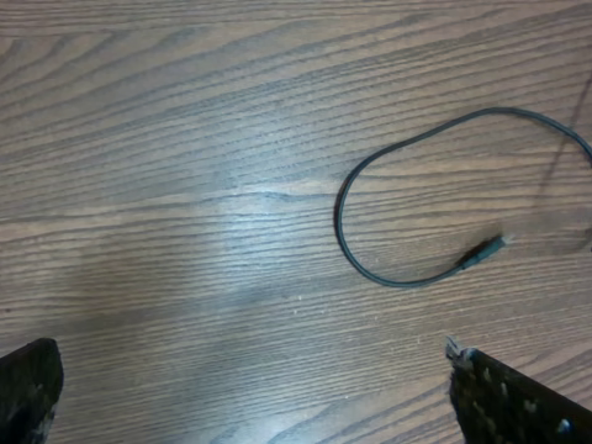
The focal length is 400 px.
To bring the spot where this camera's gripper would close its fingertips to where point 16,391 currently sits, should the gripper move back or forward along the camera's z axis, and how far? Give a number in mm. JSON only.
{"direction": "back", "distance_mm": 22}

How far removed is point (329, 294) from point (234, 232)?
83 millimetres

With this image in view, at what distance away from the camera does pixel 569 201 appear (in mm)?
351

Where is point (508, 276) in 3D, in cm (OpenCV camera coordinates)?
(16.9, 4.4, 33.3)

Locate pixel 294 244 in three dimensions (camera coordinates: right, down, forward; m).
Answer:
(-0.002, 0.017, 0.294)

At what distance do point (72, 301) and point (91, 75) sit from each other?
0.512 ft

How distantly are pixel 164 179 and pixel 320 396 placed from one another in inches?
7.54

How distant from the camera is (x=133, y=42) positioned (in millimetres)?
276

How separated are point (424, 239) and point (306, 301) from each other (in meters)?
0.105

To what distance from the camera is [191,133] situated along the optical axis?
0.281 meters

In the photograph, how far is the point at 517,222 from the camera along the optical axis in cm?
33.8

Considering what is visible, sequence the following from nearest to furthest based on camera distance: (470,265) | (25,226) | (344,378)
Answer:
(25,226) < (344,378) < (470,265)

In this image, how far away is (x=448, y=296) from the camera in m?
0.320

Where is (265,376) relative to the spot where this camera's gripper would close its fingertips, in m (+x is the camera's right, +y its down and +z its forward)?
(-0.013, 0.076, 0.189)

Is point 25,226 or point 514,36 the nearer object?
point 25,226

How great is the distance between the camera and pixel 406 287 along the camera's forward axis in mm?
312

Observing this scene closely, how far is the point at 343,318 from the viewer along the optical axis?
299mm

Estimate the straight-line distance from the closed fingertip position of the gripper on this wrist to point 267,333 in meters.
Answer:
0.196

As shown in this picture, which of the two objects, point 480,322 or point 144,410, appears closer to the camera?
point 144,410

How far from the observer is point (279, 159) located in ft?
0.968

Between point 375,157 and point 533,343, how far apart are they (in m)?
0.197

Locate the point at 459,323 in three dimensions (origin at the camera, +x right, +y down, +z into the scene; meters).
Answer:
(0.126, 0.079, 0.321)

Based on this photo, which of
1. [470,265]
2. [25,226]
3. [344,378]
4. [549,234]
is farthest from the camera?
[549,234]

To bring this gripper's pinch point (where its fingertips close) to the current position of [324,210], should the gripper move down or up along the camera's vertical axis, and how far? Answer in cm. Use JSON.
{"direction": "up", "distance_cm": 4.3}

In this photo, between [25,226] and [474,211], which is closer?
[25,226]

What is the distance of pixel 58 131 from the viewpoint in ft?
0.853
